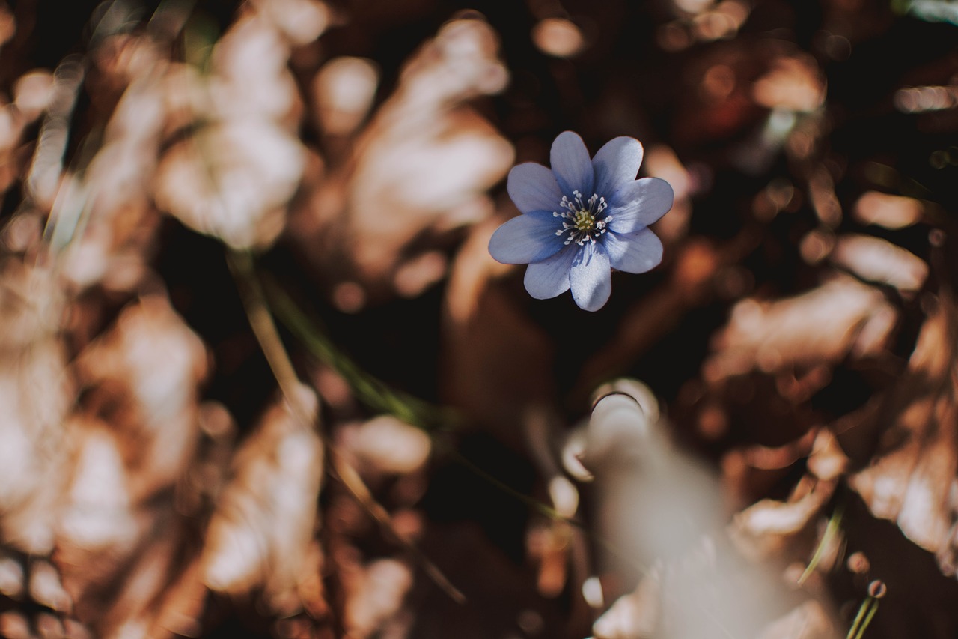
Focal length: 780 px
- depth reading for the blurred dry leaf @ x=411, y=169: 13.3 cm.
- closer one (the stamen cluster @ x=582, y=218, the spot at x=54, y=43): The stamen cluster @ x=582, y=218.
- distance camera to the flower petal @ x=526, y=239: 11.3 cm.
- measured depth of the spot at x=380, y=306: 13.5 cm.
